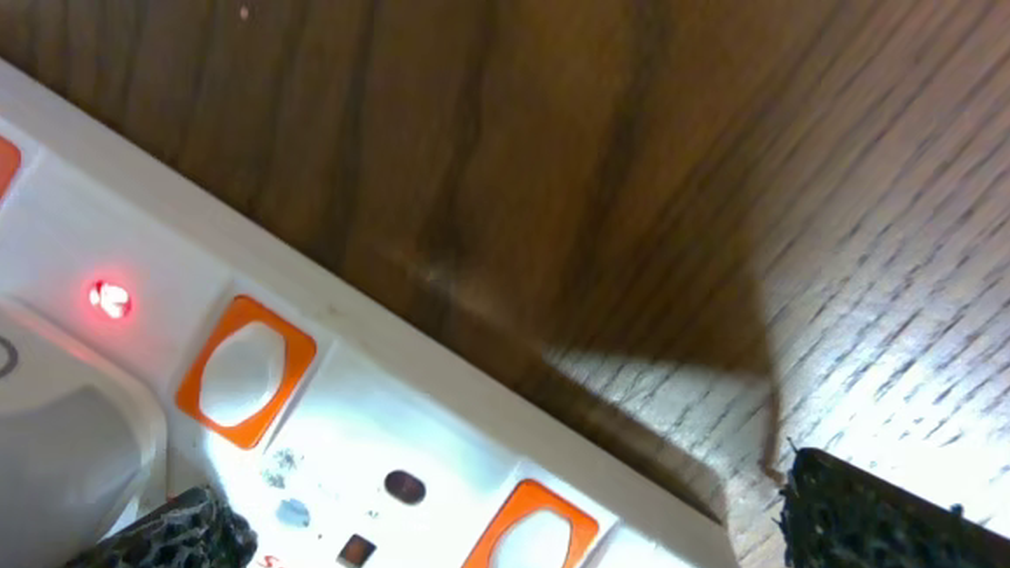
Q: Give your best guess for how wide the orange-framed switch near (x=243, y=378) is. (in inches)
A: 0.6in
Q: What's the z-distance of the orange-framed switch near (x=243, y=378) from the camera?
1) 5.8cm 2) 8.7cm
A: 2) 8.7cm
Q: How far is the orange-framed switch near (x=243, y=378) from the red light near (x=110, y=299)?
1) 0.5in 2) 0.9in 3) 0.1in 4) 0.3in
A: 2) 0.9in
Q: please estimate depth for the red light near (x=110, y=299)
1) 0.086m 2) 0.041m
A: 1) 0.086m
